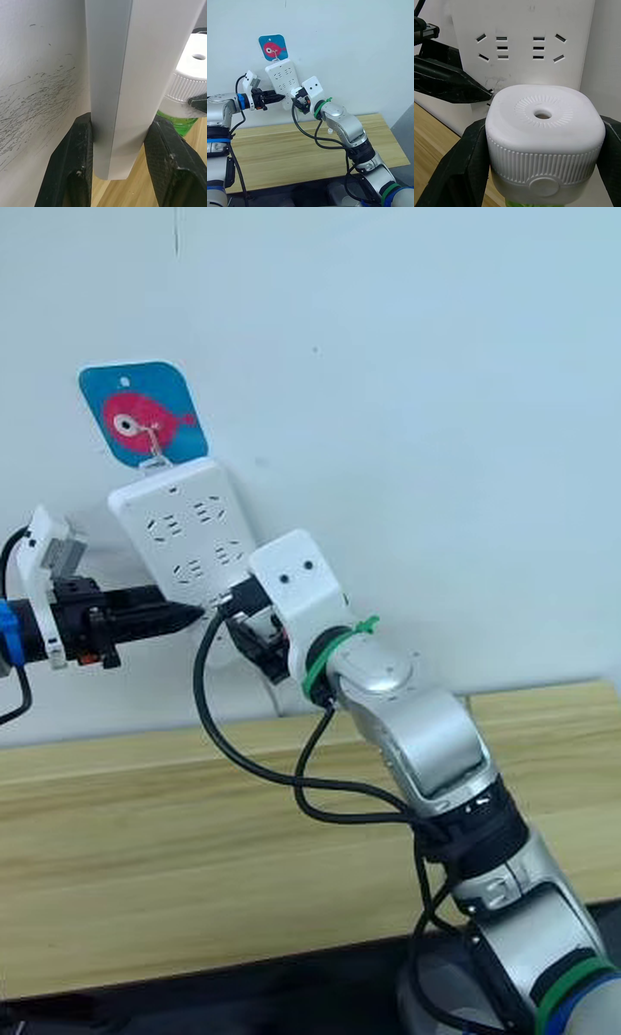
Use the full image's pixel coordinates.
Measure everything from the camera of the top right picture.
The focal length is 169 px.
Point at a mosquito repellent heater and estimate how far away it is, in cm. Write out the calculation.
Position in the image: (543, 129)
Edges: (487, 143), (601, 146)
Apparent size = √((601 − 487)² + (146 − 143)²) = 114 px
Physical size ≈ 5.0 cm
Distance = focal length × physical size ÷ apparent size = 169 × 5.0 ÷ 114 = 7.4 cm
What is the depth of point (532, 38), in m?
0.10
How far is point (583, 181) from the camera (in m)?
0.08
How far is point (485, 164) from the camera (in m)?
0.08
